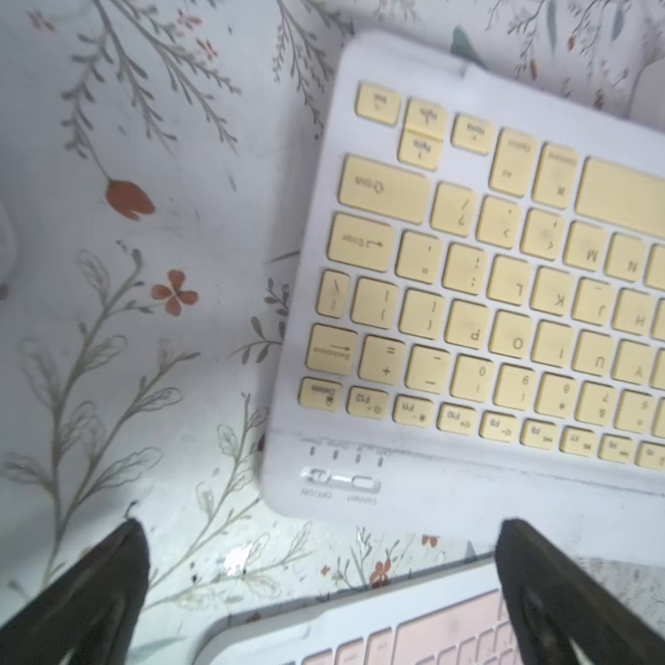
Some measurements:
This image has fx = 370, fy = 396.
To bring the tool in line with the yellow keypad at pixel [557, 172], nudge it right.
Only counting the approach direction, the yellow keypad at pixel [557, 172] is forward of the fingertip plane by 6.9 centimetres.
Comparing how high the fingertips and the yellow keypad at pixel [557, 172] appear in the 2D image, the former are lower.
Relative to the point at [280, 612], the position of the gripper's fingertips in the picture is higher.
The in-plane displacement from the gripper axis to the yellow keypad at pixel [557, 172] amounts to 7.3 centimetres right and 7.6 centimetres up.
